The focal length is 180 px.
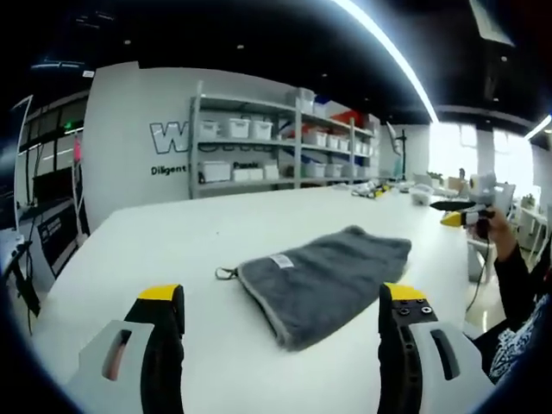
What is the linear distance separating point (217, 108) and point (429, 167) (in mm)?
5660

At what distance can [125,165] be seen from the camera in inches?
70.54

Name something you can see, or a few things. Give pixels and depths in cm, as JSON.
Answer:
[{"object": "table", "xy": [172, 237], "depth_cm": 45.8}, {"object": "towel", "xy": [323, 280], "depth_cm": 26.0}, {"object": "small white tag", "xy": [280, 260], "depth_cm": 30.7}]

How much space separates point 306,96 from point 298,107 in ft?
1.388

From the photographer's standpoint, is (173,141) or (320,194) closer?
(320,194)

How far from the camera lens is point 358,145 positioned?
370.0 centimetres

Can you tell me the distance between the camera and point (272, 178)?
289.6cm

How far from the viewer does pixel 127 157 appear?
1.791 m

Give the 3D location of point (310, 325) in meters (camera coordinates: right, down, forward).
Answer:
(0.035, 0.134, 0.171)

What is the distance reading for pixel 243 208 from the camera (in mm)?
797

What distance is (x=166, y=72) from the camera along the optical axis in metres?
1.786

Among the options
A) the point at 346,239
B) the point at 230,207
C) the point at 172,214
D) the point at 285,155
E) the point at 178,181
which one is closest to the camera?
the point at 346,239

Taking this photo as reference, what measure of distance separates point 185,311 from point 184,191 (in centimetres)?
258.7

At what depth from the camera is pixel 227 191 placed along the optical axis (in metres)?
2.798

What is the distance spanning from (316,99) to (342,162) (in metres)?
1.624

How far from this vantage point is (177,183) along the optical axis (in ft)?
7.718

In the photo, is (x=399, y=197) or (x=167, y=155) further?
(x=167, y=155)

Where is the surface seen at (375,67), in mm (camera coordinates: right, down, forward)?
(1817, -2596, 2329)
